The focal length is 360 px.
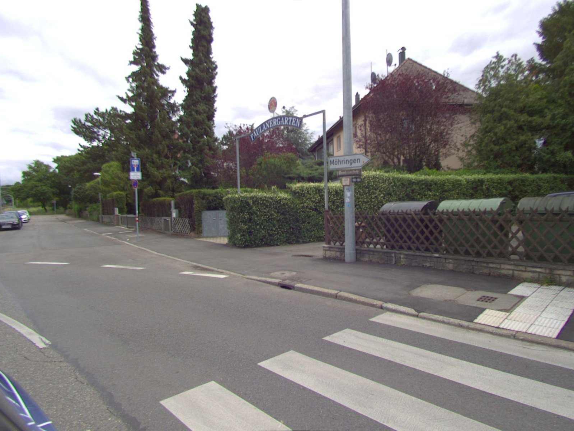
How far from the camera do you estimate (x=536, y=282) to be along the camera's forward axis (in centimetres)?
582

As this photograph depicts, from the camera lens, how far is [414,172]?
15.7 meters

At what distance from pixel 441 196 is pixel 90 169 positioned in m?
47.4

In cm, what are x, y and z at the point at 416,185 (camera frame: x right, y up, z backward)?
(523, 119, -1427)

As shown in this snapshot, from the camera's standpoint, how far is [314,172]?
60.4 feet

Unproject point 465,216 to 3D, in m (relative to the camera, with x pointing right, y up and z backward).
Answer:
(3.54, -0.02, -6.98)

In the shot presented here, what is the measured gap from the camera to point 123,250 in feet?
48.6

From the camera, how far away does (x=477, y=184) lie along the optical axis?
14887mm

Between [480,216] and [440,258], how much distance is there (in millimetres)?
1149

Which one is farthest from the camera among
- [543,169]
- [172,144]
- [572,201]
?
[172,144]

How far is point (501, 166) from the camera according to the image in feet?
54.3

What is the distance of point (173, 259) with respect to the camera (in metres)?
11.7

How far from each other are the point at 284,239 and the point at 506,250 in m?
8.09

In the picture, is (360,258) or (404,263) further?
(360,258)

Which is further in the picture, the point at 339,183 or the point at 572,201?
the point at 339,183

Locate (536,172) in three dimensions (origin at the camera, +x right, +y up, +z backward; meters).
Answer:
(12.89, 2.13, -18.08)

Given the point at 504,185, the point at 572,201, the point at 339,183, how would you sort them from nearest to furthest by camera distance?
1. the point at 572,201
2. the point at 339,183
3. the point at 504,185

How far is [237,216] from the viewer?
1324cm

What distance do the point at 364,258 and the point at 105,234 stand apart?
21.1 m

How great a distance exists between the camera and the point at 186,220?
18327 millimetres

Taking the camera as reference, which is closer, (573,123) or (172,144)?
(573,123)

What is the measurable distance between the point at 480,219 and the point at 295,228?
7.59m

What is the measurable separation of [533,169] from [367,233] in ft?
50.0
